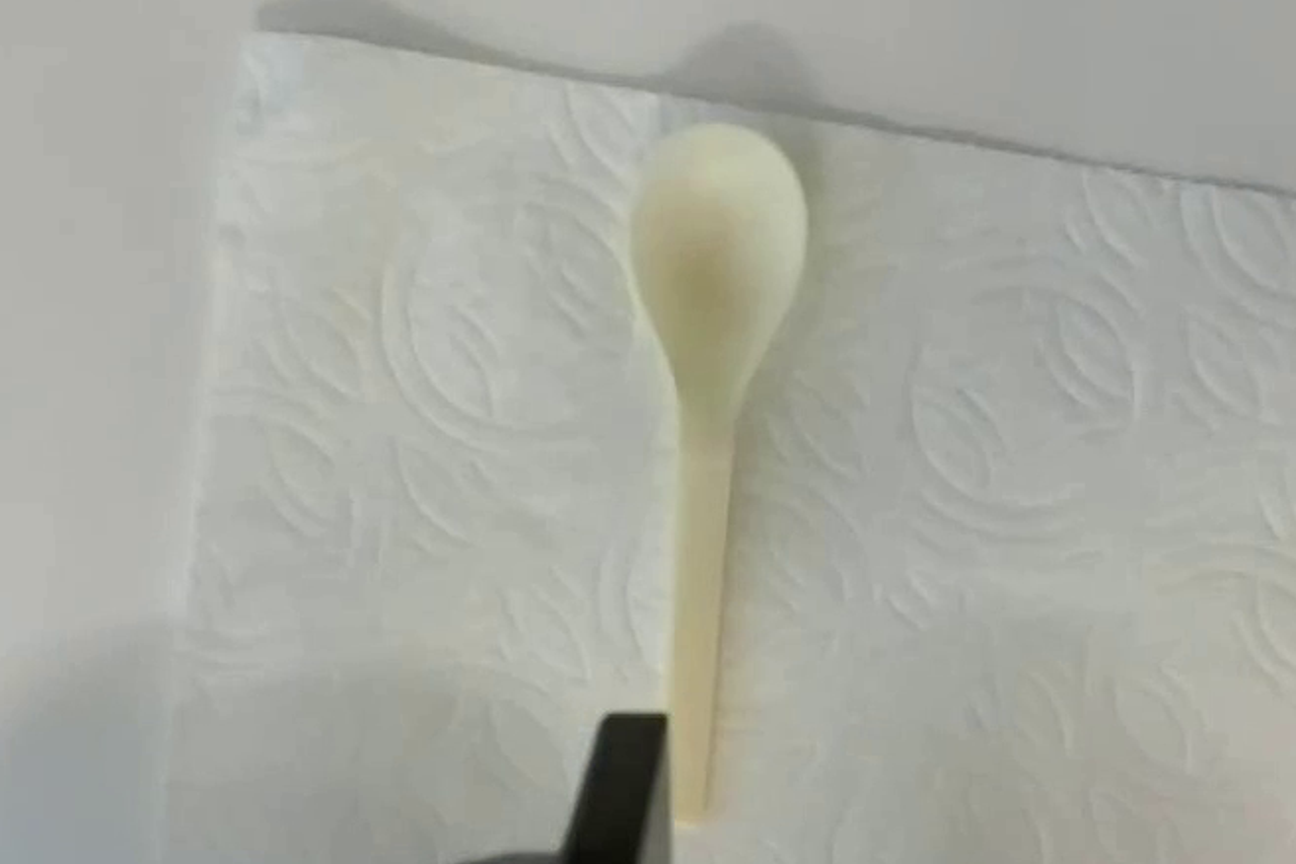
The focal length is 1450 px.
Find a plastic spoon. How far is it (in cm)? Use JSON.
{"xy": [705, 456], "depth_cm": 29.8}
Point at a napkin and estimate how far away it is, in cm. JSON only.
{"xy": [1147, 478], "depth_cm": 30.1}
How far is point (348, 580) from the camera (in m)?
0.307
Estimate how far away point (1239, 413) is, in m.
0.298
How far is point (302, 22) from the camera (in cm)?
28.7
